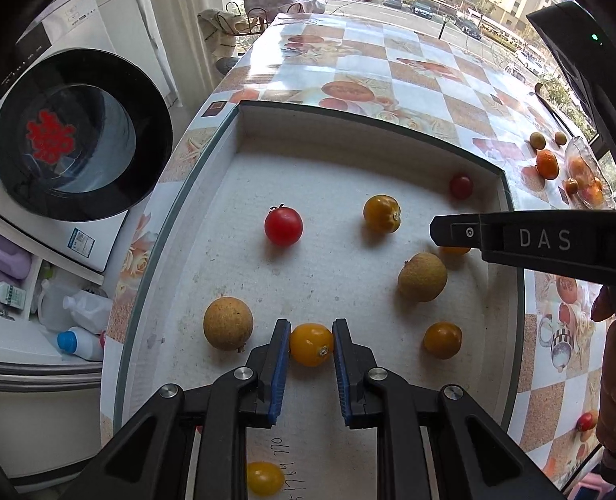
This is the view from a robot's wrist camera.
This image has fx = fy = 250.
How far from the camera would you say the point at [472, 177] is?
Roughly 15.6 centimetres.
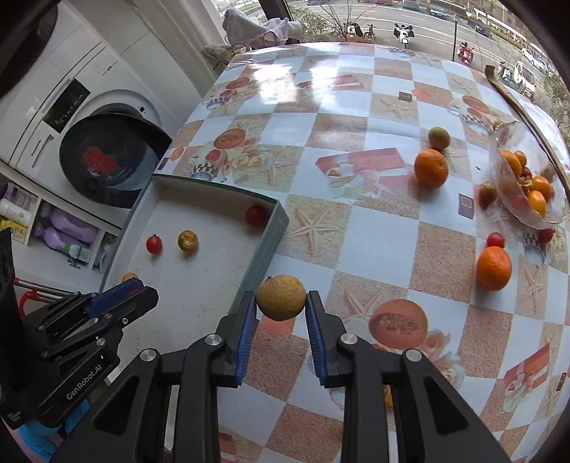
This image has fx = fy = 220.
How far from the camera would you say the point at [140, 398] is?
Roughly 4.3 centimetres.
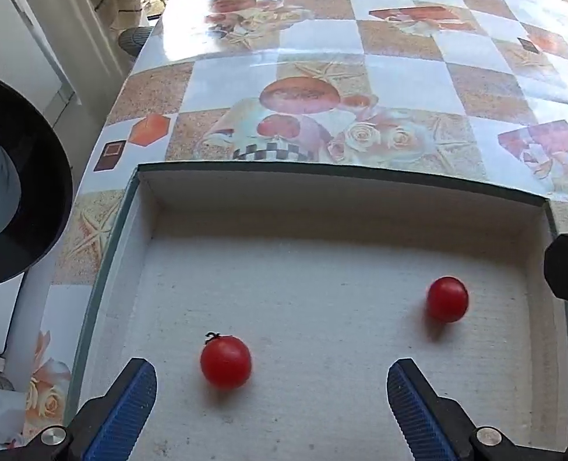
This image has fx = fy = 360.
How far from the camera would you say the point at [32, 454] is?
Roughly 5.4 centimetres.
